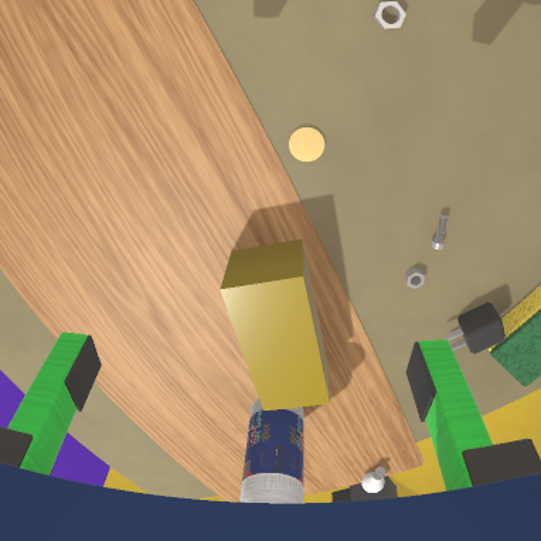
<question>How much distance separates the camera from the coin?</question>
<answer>24.3 cm</answer>
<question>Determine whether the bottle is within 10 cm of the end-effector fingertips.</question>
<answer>no</answer>
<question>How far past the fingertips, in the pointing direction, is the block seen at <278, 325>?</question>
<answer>10.2 cm</answer>
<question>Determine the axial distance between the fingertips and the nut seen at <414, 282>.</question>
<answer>14.5 cm</answer>
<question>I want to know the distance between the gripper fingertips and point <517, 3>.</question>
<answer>25.7 cm</answer>
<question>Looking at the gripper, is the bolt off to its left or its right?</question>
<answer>right</answer>
